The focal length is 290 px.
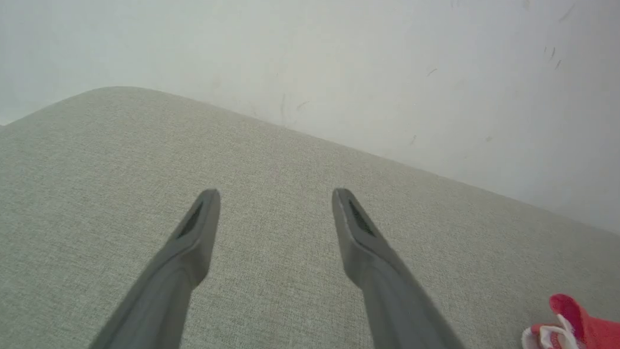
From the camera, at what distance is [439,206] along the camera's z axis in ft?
1.145

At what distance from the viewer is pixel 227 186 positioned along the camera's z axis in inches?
11.06

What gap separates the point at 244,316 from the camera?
19.0 centimetres

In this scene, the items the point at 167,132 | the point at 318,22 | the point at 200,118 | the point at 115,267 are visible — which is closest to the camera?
the point at 115,267

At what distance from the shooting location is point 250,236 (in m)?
0.238

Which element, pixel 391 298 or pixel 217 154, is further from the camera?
pixel 217 154

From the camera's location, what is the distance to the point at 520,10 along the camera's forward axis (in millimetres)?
426

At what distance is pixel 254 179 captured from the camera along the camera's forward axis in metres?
0.301

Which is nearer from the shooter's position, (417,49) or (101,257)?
(101,257)

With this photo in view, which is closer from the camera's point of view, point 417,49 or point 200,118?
point 200,118

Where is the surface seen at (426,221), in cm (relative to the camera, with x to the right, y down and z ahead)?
(12.2, 4.9, 31.9)

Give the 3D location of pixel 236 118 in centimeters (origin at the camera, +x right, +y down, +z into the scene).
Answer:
(-11.2, -8.4, 42.8)

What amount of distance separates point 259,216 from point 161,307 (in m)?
0.199

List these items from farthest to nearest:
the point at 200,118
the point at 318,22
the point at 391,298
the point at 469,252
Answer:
the point at 318,22, the point at 200,118, the point at 469,252, the point at 391,298

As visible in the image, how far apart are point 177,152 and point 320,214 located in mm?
169

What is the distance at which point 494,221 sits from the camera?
1.175 ft

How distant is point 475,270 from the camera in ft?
0.910

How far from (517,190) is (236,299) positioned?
2.022 feet

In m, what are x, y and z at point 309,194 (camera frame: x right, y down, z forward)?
(-0.001, 0.020, 0.301)

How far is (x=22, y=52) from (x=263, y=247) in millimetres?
778

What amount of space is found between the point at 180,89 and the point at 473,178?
24.47 inches

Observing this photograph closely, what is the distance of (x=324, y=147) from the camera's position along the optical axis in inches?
16.01

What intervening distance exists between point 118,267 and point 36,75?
0.719 meters
